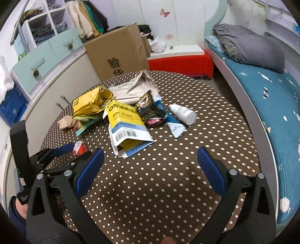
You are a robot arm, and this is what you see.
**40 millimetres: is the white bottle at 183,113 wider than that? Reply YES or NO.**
NO

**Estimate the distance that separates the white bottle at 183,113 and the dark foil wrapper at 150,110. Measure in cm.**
It comes to 6.4 centimetres.

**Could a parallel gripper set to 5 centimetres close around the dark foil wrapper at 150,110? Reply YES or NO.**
YES

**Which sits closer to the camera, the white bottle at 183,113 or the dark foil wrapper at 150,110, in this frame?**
Closer: the white bottle

